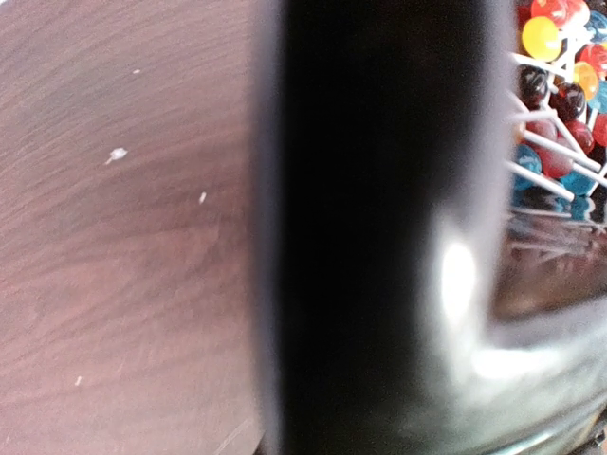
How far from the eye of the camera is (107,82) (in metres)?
0.14

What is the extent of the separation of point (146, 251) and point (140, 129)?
66 mm

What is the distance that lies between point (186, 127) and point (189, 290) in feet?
0.28

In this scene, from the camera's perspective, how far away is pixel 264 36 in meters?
0.15

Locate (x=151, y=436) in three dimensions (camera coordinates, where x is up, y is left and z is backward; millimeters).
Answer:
(-129, 103, -161)

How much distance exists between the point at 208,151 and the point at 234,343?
0.10 meters

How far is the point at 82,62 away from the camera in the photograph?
0.14 m

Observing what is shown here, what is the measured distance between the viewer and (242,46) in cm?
15.2

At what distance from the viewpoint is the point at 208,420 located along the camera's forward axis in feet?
0.54

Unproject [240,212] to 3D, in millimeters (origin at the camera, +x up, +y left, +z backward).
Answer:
(12, 36, -159)

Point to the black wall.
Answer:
[379, 237]

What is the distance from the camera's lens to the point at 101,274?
15.1cm

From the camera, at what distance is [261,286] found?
16.4cm

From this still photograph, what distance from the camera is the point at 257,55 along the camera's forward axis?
0.15m

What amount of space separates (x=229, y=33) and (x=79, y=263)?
6.09 inches
